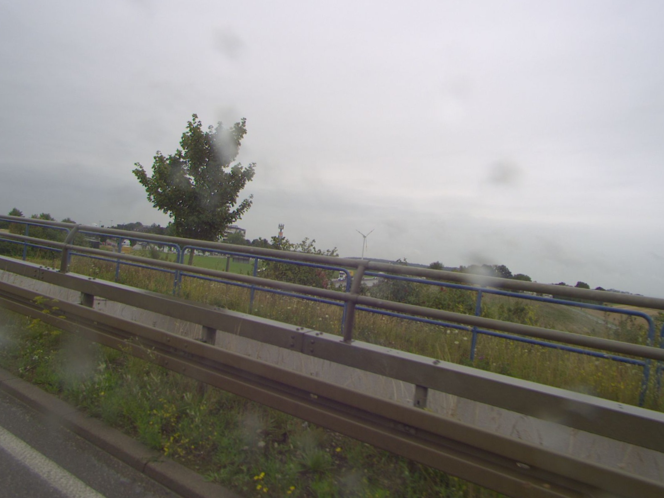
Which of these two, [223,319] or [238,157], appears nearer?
[223,319]

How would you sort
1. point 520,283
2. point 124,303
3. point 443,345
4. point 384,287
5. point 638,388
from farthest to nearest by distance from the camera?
point 384,287, point 443,345, point 638,388, point 124,303, point 520,283

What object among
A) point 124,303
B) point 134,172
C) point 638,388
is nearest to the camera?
point 124,303

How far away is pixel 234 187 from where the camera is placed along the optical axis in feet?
51.4

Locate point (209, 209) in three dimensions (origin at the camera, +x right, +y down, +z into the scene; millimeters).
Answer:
(-4627, -1413, 15434)

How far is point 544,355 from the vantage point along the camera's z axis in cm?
667

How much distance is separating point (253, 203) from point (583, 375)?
12.6 meters

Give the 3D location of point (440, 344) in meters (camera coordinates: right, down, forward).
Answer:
(1.68, 1.42, 6.32)

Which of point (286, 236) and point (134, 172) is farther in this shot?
point (134, 172)

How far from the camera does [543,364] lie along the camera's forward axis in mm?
5554

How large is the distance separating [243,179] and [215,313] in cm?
903

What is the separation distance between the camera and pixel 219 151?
15558mm

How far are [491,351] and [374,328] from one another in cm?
183

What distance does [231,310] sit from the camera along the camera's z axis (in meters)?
7.84

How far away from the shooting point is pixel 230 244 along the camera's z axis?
3.86 meters

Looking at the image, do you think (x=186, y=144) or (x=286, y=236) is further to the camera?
(x=186, y=144)

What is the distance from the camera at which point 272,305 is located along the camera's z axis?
754 centimetres

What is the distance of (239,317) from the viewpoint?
763 cm

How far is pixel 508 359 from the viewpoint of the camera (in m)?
6.16

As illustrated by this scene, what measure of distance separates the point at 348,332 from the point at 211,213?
978cm

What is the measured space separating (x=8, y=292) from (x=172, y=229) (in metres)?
9.90

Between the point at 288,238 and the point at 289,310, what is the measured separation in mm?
4630

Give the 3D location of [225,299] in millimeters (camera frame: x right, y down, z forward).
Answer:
(-2168, 994, 8258)
